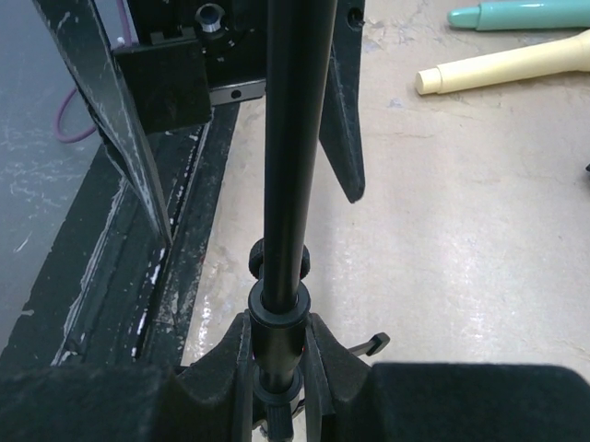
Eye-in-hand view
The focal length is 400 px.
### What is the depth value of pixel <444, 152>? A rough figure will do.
About 41cm.

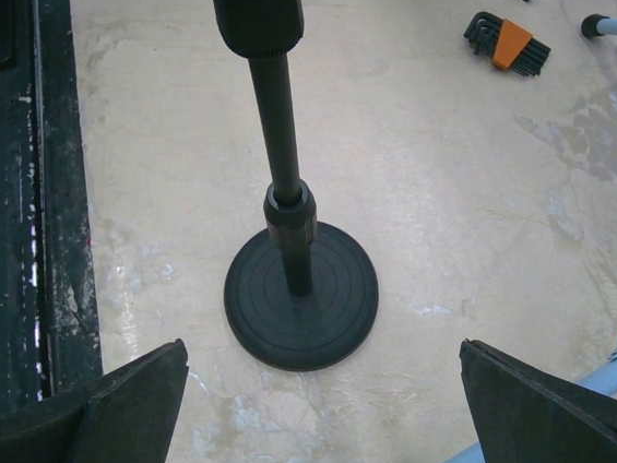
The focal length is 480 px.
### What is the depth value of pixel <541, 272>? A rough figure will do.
About 35cm.

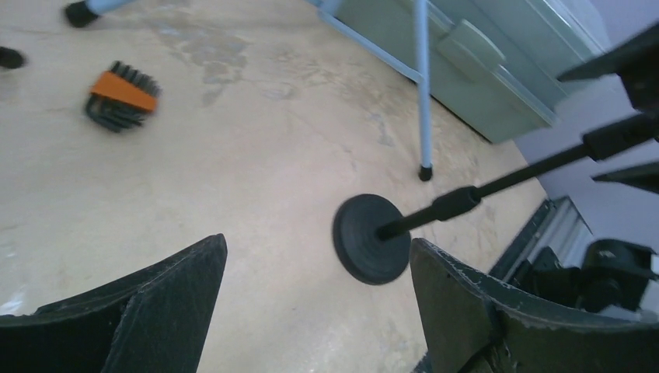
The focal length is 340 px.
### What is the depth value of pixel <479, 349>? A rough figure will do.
About 8cm.

